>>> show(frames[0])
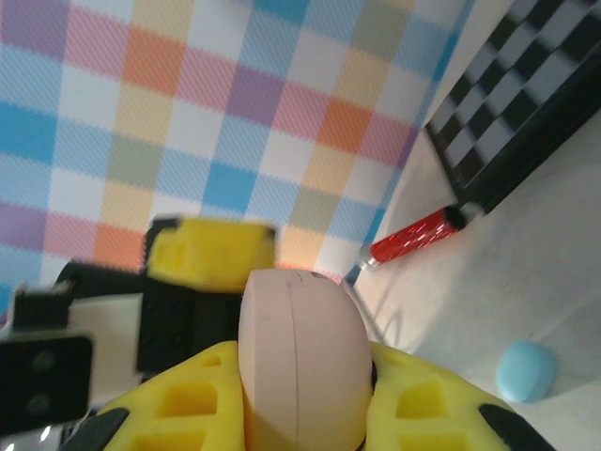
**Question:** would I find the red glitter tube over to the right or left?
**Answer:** right

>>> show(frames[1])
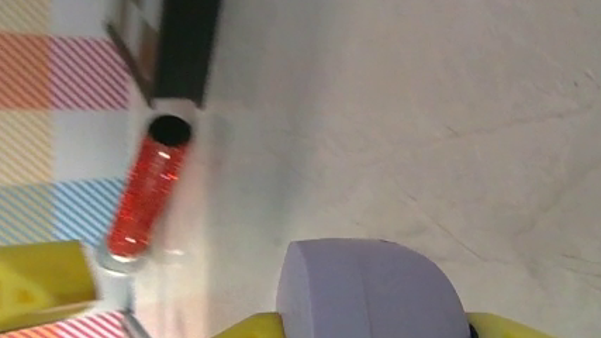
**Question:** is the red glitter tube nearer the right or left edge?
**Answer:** left

